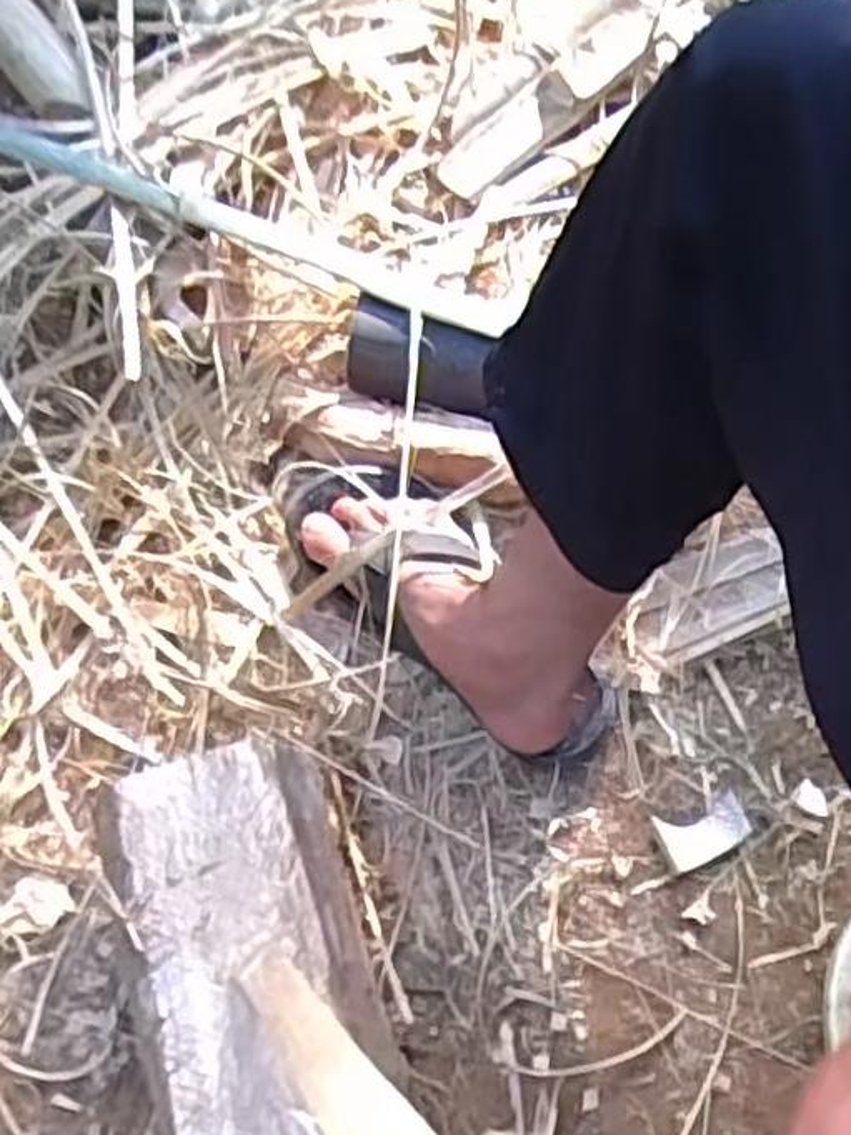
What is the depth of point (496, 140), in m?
0.955
